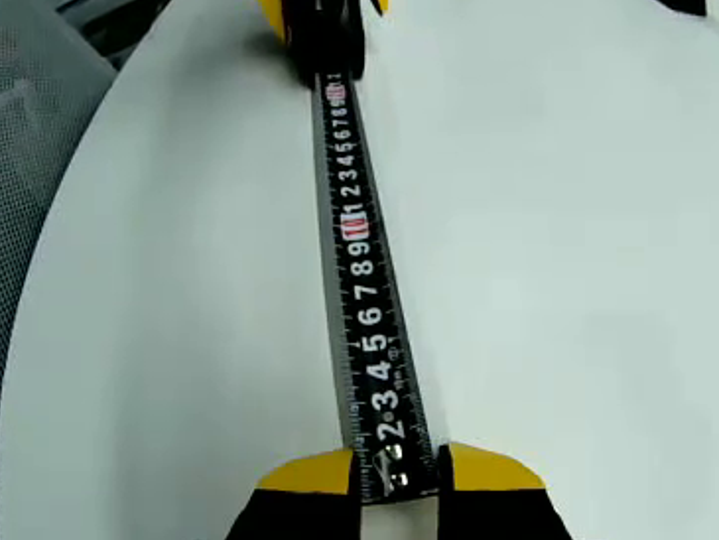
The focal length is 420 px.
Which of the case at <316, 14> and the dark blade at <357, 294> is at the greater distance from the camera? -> The case.
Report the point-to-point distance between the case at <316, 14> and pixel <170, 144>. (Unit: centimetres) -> About 12.3 centimetres.
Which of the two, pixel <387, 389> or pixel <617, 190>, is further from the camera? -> Pixel <617, 190>.
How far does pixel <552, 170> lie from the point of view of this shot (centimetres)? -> About 18.4 centimetres.
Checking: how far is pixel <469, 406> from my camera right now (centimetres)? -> About 13.1 centimetres.
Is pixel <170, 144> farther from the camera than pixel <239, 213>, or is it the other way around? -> Pixel <170, 144>.
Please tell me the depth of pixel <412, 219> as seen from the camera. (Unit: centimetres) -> About 17.8 centimetres.
